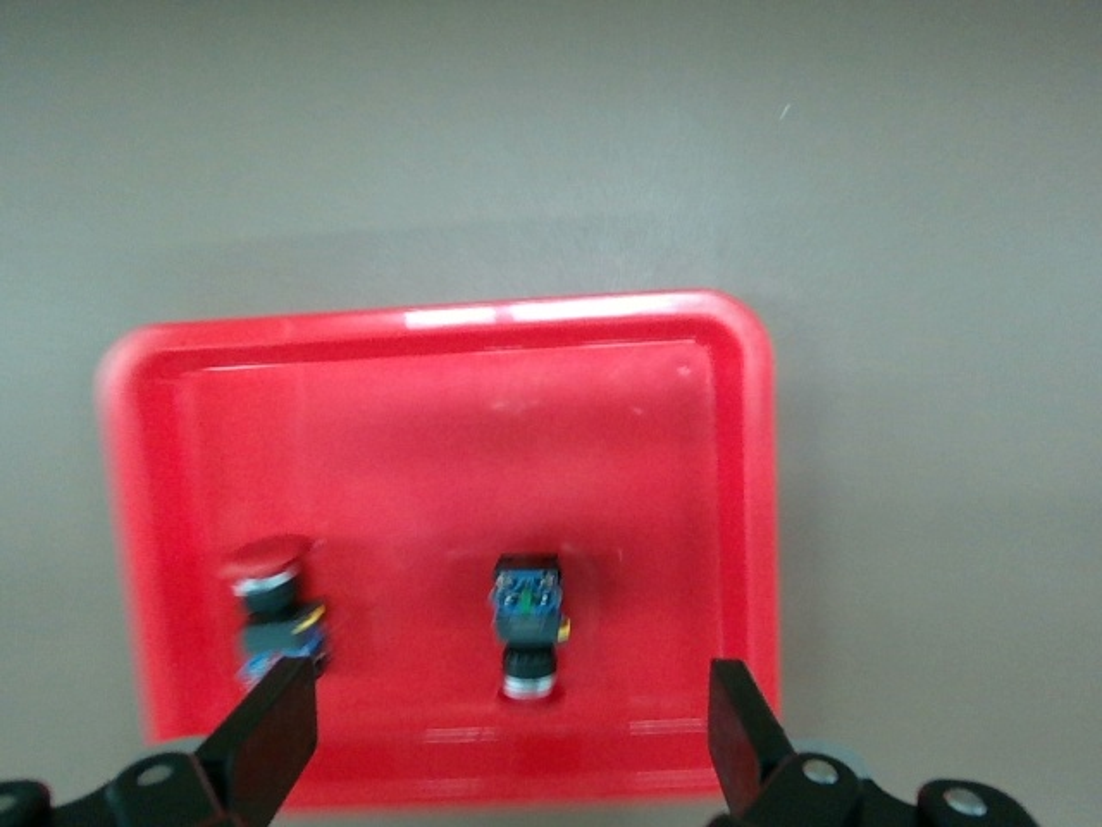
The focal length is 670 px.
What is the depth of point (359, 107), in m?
0.340
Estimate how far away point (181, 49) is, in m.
0.339
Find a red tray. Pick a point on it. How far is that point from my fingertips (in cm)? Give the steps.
Where the fingertips would meet: pixel (514, 673), depth ≈ 16.4 cm
Red tray: pixel (431, 440), depth ≈ 36.5 cm
Ahead = object depth - fingertip depth = 36.5 - 16.4 = 20.1 cm
Right of the fingertips ≈ -5.8 cm
Down from the fingertips ≈ -5.2 cm
Total distance = √(ahead² + right² + down²) = √(20.1² + (-5.8)² + (-5.2)²) = 21.6 cm
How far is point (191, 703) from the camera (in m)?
0.367
